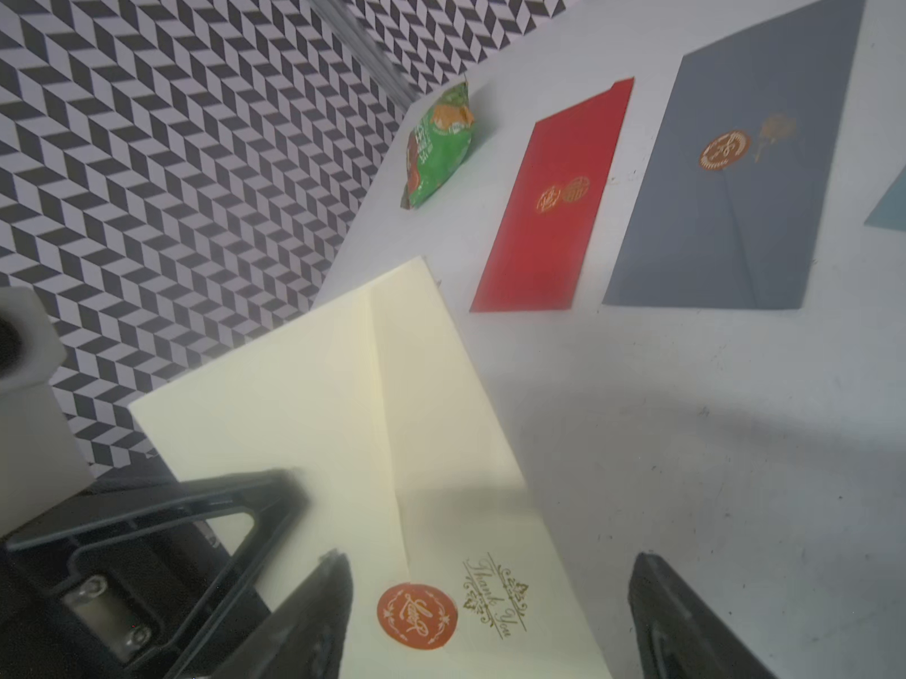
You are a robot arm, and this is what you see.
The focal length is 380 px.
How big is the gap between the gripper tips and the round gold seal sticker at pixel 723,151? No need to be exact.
about 29 cm

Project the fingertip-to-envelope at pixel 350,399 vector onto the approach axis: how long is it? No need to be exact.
about 4 cm

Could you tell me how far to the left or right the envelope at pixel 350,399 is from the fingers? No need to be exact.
left: 4 cm

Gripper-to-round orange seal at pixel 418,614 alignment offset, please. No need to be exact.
left: 2 cm / down: 4 cm

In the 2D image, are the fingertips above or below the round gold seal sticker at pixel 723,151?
below

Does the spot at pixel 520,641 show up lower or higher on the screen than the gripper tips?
lower

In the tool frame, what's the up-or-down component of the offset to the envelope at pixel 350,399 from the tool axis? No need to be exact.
up: 2 cm

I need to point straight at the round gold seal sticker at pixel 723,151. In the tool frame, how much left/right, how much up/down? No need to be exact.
right: 17 cm / up: 9 cm

